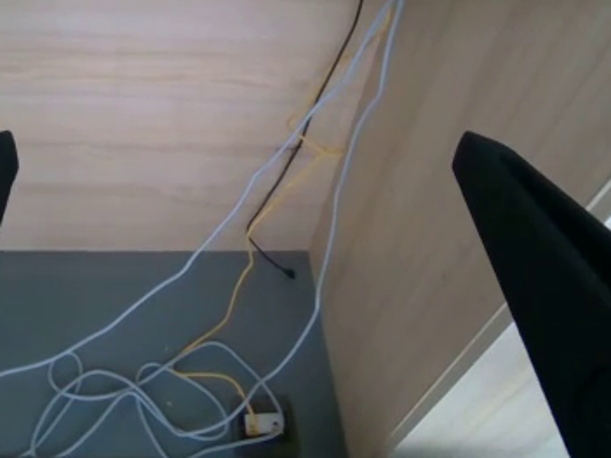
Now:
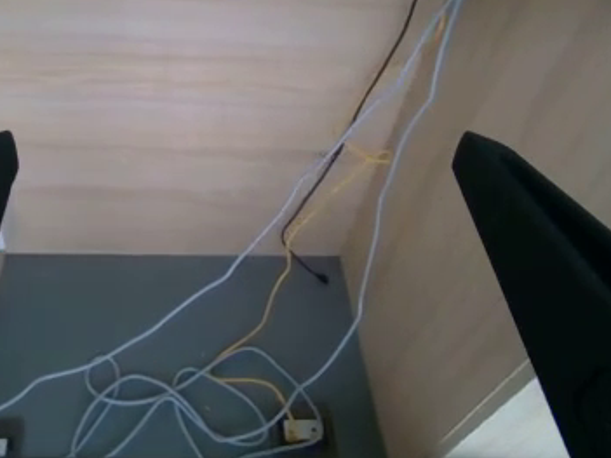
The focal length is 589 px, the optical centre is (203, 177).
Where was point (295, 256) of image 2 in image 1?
[259, 251]
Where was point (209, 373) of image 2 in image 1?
[172, 368]
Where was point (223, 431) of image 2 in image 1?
[184, 425]
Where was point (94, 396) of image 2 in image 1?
[56, 391]
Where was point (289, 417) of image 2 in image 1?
[250, 410]
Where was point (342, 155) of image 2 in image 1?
[301, 150]
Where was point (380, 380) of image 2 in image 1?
[341, 373]
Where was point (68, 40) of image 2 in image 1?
[21, 36]
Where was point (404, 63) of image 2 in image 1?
[357, 57]
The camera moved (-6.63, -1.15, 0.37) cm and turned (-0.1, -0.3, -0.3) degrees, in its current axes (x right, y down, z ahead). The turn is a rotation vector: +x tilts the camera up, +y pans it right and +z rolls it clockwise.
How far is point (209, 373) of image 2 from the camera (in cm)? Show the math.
Match in image 1: (172, 368)
Lens distortion: small
Corrected for the turn = (172, 368) rotated by (0.1, 0.3, 0.3) degrees = (174, 367)
Shift in x = 174 − 209 = -35 px
Pixels from centre = 174 − 203 = -29 px
Depth = (focal length × move right − pixels from centre × move ahead) / shift = (589 × (-6.63) − (-29) × 0.37) / (-35) = (-3905.07 − (-10.73)) / (-35) = -3894.34 / (-35) = 111.3 cm
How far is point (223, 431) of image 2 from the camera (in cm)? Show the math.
Match in image 1: (184, 425)
Lens distortion: small
Corrected for the turn = (184, 425) rotated by (0.1, 0.3, 0.3) degrees = (186, 424)
Shift in x = 186 − 223 = -37 px
Pixels from centre = 186 − 203 = -17 px
Depth = (focal length × move right − pixels from centre × move ahead) / shift = (589 × (-6.63) − (-17) × 0.37) / (-37) = (-3905.07 − (-6.29)) / (-37) = -3898.78 / (-37) = 105.4 cm
